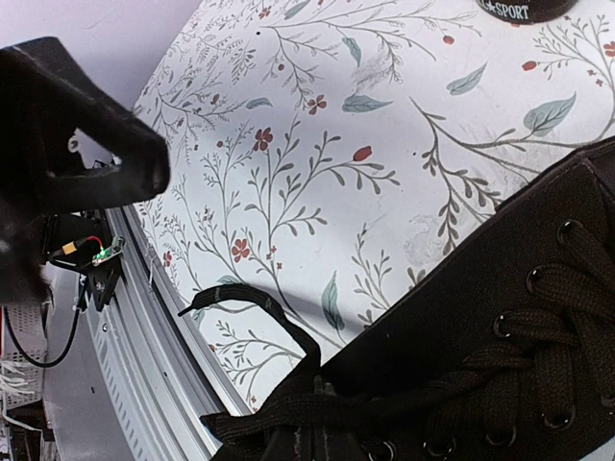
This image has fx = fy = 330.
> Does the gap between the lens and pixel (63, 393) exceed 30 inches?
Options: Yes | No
No
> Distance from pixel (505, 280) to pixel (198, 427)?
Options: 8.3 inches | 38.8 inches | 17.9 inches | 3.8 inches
8.3 inches
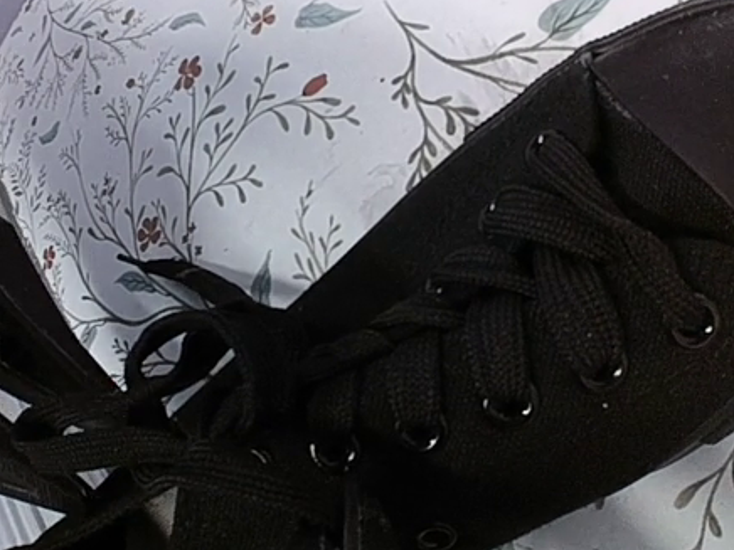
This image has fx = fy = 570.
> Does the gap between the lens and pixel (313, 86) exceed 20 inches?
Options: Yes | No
No
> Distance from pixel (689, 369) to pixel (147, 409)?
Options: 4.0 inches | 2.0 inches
4.0 inches
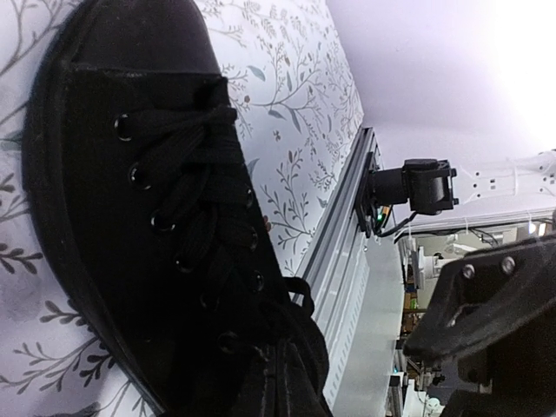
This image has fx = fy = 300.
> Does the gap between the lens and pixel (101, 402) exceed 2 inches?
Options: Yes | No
Yes
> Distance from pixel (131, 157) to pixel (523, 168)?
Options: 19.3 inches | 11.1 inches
19.3 inches
